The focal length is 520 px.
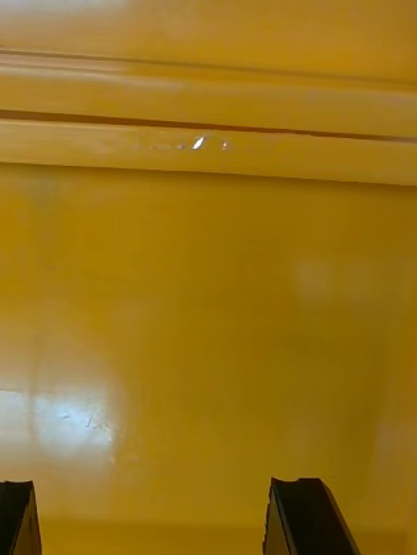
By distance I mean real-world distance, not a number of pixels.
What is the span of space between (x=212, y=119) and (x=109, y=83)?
0.120 feet

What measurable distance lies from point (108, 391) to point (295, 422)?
0.354ft

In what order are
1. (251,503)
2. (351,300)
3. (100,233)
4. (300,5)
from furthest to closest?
(251,503) > (351,300) > (100,233) > (300,5)

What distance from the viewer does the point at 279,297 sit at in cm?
27.4

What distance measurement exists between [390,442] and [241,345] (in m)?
0.111

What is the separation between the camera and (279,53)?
9.05 inches

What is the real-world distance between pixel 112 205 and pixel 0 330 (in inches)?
3.60

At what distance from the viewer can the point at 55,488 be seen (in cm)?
30.7

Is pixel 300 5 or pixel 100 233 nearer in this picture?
pixel 300 5

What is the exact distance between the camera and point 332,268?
0.888 feet

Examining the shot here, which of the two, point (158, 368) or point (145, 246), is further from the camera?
point (158, 368)

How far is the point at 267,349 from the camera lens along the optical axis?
0.935 feet

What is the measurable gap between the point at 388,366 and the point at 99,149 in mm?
204

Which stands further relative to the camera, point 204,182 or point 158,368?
point 158,368

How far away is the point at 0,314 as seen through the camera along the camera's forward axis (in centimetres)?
26.2

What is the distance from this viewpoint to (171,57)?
0.739ft

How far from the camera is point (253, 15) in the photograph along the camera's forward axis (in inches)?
8.76

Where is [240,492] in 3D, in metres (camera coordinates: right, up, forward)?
(0.018, -0.129, 0.320)

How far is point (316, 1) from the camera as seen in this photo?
0.732 feet

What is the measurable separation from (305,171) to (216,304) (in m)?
0.105

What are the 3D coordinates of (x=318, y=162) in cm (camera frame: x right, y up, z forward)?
(3.9, 4.1, 18.5)

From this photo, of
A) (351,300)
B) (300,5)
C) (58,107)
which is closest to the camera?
(58,107)

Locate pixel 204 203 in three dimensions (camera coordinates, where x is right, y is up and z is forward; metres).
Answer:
(-0.002, 0.036, 0.251)
